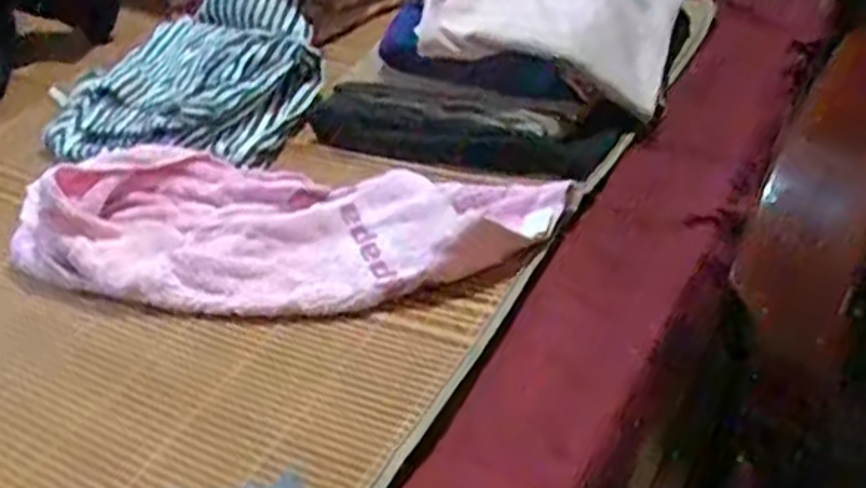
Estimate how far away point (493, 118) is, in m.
0.763
